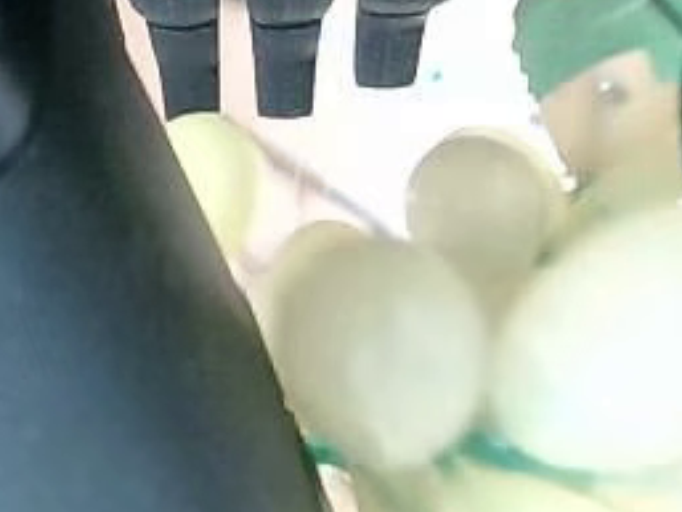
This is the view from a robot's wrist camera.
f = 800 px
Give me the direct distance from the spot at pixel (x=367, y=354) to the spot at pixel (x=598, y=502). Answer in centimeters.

4 centimeters

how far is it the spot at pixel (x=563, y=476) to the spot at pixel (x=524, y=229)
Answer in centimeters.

3 centimeters

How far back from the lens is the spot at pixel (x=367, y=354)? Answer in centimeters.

9 centimeters

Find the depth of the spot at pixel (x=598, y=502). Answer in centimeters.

11 centimeters

